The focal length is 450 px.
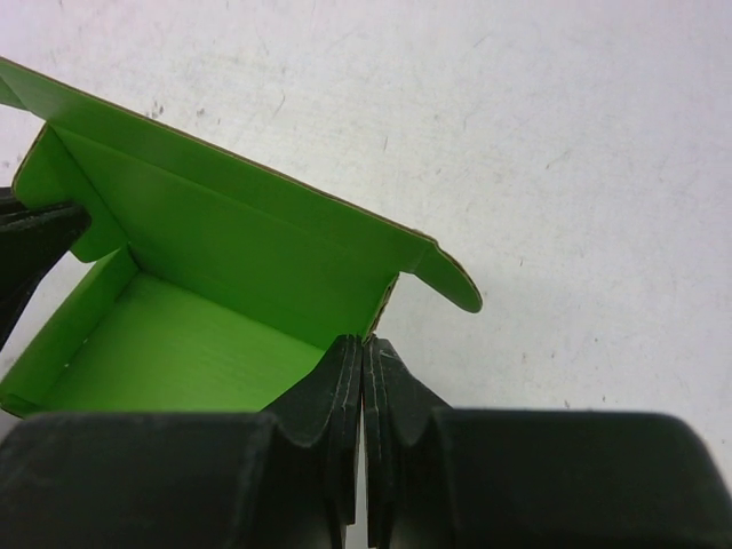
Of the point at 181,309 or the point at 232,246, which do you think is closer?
the point at 232,246

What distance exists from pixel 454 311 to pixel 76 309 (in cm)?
17.7

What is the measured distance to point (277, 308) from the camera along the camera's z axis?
182mm

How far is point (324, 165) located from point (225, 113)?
67mm

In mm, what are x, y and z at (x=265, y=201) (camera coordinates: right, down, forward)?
(-26, -19, 122)

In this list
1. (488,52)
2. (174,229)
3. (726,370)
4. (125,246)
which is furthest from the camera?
(488,52)

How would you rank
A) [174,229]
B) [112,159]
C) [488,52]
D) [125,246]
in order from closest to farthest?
1. [112,159]
2. [174,229]
3. [125,246]
4. [488,52]

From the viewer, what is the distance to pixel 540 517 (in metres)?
0.03

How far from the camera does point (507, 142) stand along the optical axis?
0.919 ft

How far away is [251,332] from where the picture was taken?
7.99 inches

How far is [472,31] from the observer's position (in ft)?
1.00

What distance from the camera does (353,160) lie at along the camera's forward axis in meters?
0.26

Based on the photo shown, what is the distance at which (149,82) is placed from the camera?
266 mm

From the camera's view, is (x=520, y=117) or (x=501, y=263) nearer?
(x=501, y=263)

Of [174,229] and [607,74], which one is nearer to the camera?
[174,229]

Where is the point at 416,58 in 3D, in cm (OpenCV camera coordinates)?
(3.5, -14.0, 29.3)

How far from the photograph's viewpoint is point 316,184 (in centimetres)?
25.7

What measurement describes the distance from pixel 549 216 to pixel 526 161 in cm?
3.8

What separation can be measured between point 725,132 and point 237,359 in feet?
1.14

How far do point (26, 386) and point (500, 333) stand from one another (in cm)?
21.7

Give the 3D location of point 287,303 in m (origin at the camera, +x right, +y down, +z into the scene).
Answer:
(-0.029, 0.012, 0.175)

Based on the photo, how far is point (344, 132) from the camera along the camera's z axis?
27.0cm

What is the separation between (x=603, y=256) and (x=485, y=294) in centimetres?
7.8
